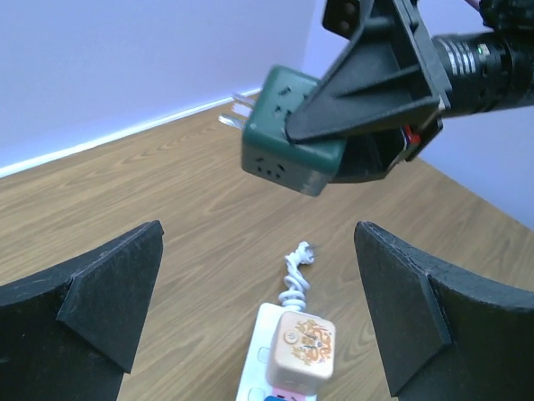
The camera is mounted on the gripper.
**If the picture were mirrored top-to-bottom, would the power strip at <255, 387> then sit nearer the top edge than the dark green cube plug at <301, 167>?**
yes

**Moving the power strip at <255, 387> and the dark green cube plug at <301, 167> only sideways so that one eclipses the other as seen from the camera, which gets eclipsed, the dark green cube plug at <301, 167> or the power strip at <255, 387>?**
the power strip

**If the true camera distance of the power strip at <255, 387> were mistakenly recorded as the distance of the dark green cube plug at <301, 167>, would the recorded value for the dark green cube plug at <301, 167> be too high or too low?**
too high

